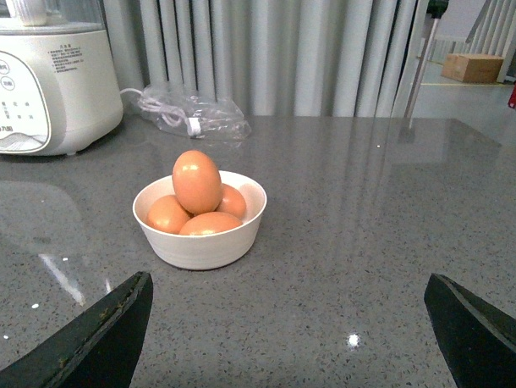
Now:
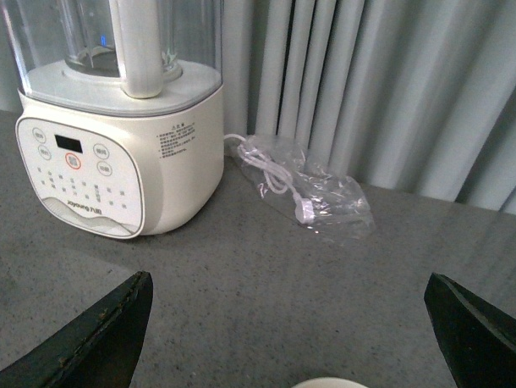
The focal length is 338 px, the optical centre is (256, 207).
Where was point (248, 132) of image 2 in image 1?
[144, 86]
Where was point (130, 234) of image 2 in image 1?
[41, 144]
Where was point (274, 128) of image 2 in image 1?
[164, 79]
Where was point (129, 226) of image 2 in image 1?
[38, 137]
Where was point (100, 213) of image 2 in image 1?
[11, 130]
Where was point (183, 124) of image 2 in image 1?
[70, 46]
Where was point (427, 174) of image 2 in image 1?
[294, 99]
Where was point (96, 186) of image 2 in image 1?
[3, 103]
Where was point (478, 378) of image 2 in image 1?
on the gripper
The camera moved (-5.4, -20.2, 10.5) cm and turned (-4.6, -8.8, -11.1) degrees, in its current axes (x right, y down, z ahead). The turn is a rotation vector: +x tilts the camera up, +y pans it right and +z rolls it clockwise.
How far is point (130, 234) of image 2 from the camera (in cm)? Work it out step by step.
Same point in image 1: (41, 144)
Lens distortion: small
Without the rotation = (41, 144) rotated by (4.6, 8.8, 11.1) degrees = (121, 88)
Disparity in y = 88 − 234 = -146 px
Pixels from centre = 88 − 207 = -119 px
Depth = (focal length × move down − pixels from centre × move ahead) / disparity = (338 × (-20.2) − (-119) × 10.5) / (-146) = (-6827.6 − (-1249.5)) / (-146) = -5578.1 / (-146) = 38.2 cm
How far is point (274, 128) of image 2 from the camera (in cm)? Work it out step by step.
Same point in image 1: (164, 79)
Lens distortion: small
Without the rotation = (164, 79) rotated by (4.6, 8.8, 11.1) degrees = (244, 40)
Disparity in y = 40 − 128 = -88 px
Pixels from centre = 40 − 207 = -167 px
Depth = (focal length × move down − pixels from centre × move ahead) / disparity = (338 × (-20.2) − (-167) × 10.5) / (-88) = (-6827.6 − (-1753.5)) / (-88) = -5074.1 / (-88) = 57.7 cm
